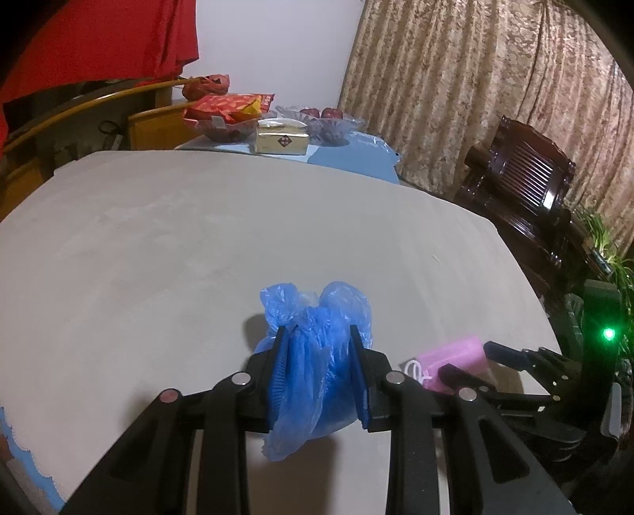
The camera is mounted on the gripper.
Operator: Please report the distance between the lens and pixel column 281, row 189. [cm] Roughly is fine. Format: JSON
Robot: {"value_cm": 37}
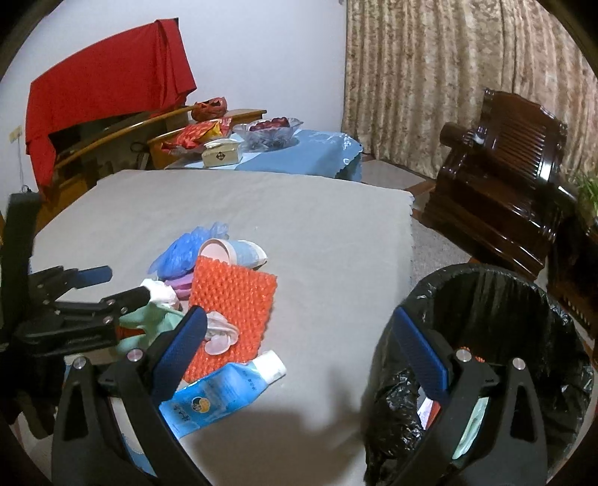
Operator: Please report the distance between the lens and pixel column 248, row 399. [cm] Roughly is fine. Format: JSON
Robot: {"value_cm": 17}
